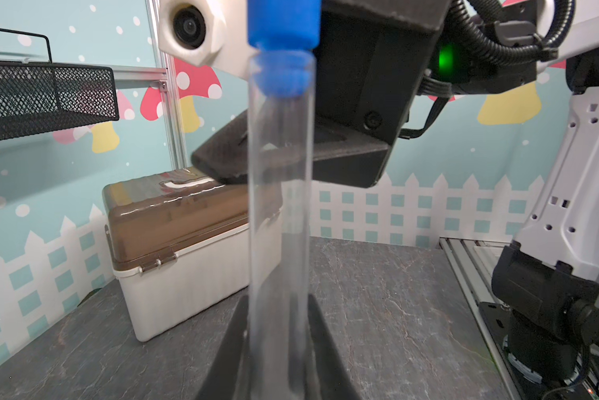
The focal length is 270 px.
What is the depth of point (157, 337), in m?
0.441
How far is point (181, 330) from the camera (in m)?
0.451
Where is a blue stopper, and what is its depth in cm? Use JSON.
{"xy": [280, 22], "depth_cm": 6.0}
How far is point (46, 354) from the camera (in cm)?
42.7
